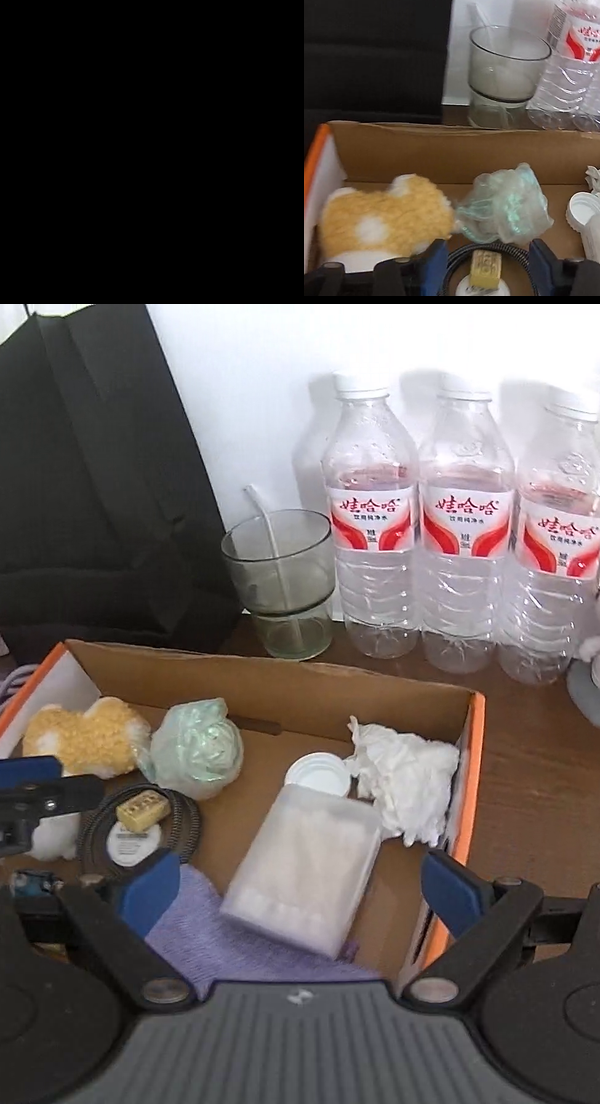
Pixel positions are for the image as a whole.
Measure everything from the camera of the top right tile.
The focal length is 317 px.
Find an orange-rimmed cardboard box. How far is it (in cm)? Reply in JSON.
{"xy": [499, 150], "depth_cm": 27.5}
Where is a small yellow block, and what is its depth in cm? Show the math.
Pixel: (487, 267)
Edge pixels: (469, 268), (501, 272)
Size in pixels = sqrt((501 - 469)^2 + (272 - 268)^2) = 32 px
True size ≈ 2.4 cm
Depth = focal length * true size / size in pixels = 317 * 2.4 / 32 = 23.8 cm
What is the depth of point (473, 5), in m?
0.313
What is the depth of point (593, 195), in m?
0.302
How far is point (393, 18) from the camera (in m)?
0.203
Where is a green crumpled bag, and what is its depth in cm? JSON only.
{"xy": [507, 207], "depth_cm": 22.7}
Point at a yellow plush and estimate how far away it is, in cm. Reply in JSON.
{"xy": [383, 217], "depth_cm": 20.3}
